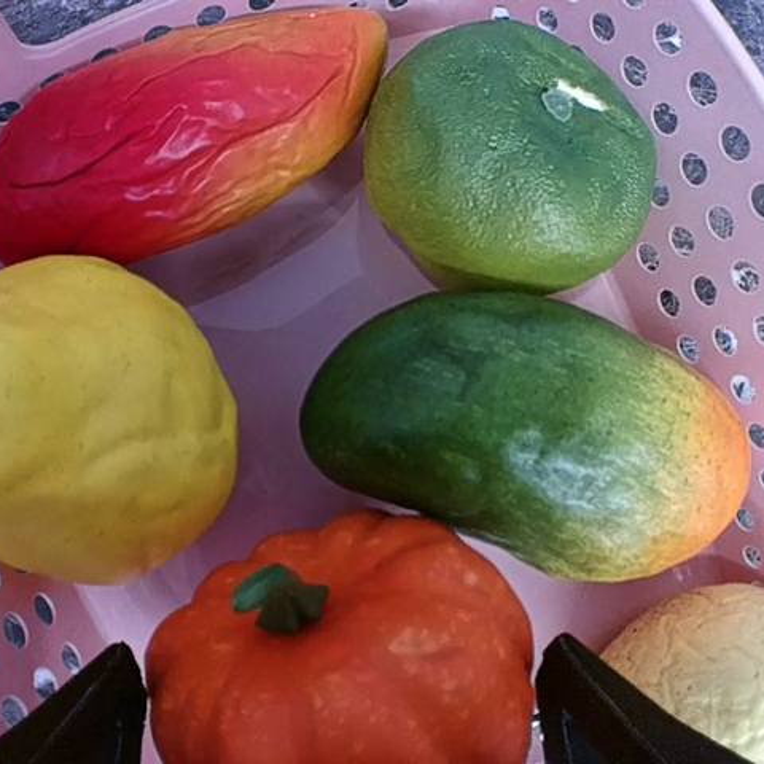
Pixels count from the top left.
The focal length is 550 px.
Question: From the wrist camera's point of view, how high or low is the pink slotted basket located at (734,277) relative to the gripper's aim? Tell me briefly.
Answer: 0.067 m up in the wrist view.

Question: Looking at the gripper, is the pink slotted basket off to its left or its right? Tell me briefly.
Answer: Right.

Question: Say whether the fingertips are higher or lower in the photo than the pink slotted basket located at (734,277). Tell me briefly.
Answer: In the photo, the fingertips appear lower than the pink slotted basket located at (734,277).

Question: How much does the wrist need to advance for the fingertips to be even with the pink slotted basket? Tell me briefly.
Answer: Approx. 0.049 m.

